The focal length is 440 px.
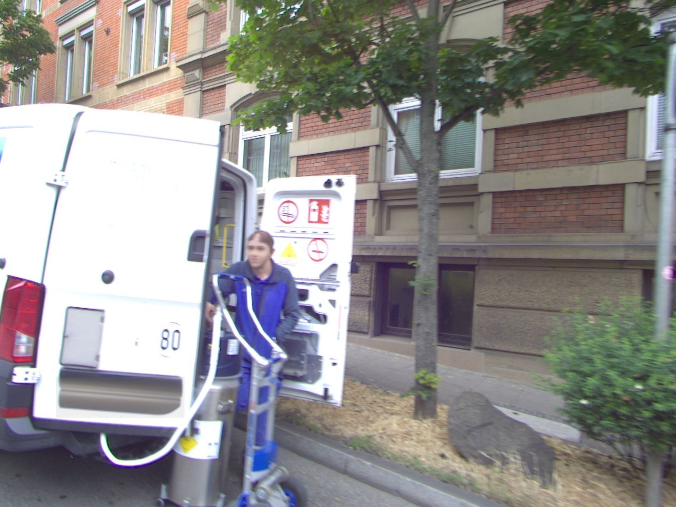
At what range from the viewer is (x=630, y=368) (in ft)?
9.49

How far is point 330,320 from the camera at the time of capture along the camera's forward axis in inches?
133

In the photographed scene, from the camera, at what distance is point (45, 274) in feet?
7.52

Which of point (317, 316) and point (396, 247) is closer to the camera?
point (317, 316)

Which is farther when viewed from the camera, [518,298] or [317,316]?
[518,298]

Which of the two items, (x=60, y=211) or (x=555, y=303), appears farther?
(x=555, y=303)

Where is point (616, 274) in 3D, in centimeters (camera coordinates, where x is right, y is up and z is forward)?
(356, -27, 589)

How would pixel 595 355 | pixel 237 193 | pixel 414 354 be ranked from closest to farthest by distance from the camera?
pixel 595 355
pixel 237 193
pixel 414 354

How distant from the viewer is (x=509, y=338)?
6448 mm

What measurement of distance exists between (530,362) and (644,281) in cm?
171

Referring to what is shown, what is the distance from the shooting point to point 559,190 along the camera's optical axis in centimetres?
639

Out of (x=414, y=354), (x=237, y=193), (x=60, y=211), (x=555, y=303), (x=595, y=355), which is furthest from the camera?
(x=414, y=354)

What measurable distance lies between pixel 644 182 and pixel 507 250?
1.78 m

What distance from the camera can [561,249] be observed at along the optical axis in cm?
609

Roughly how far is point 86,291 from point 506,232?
5.87m

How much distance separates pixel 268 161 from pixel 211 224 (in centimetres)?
738

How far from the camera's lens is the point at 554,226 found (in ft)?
21.0

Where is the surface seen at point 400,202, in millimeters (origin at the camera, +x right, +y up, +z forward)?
(1066, 848, 7771)

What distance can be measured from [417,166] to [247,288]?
2015mm

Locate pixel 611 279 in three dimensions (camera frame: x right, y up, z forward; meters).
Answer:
(3.51, -0.33, 5.91)

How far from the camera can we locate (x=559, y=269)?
20.6 ft

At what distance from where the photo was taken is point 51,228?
227cm

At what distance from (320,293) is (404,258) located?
413 centimetres
